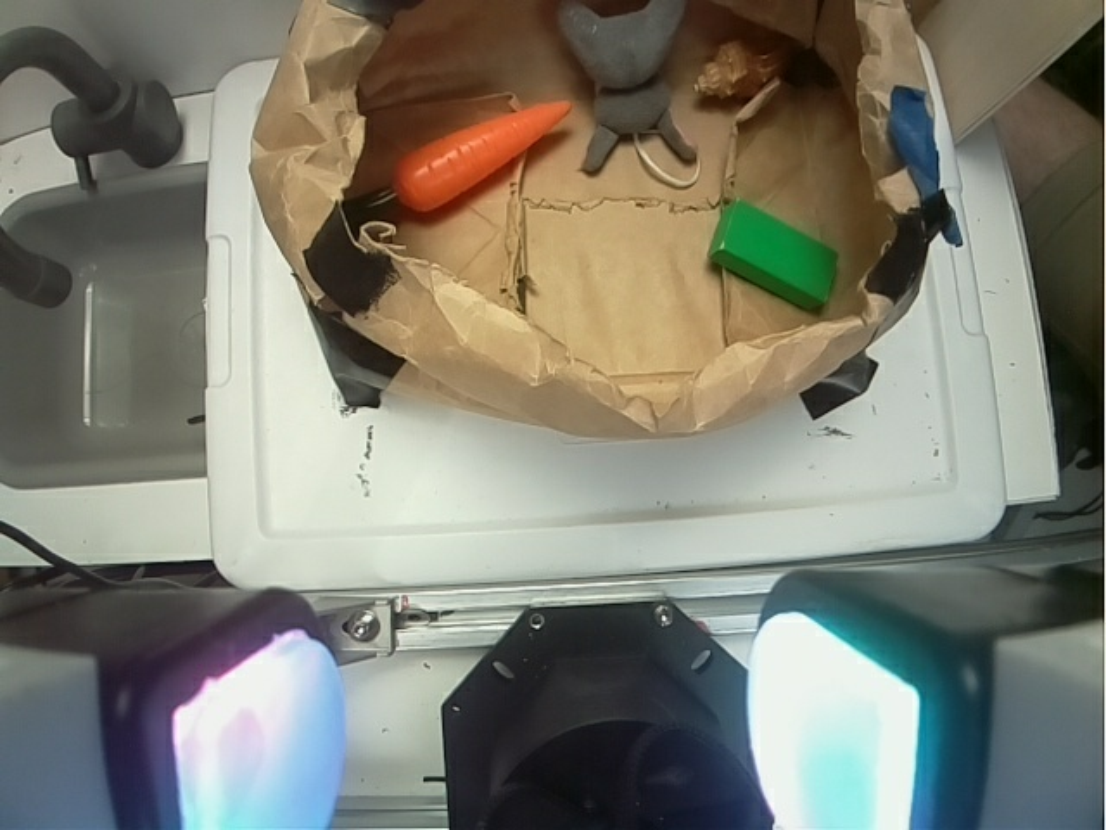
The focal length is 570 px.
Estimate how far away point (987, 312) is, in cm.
28.8
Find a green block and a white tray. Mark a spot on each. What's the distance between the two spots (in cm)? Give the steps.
Green block: at (754, 246), depth ≈ 26.9 cm
White tray: at (405, 493), depth ≈ 29.1 cm
Gap in the image plane ≈ 20.9 cm
Depth gap = 29.1 - 26.9 = 2.2 cm
Total distance = sqrt(gap in the image plane^2 + depth gap^2) = sqrt(20.9^2 + 2.2^2) = 21.0 cm
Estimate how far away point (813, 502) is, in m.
0.281
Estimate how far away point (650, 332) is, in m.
0.289
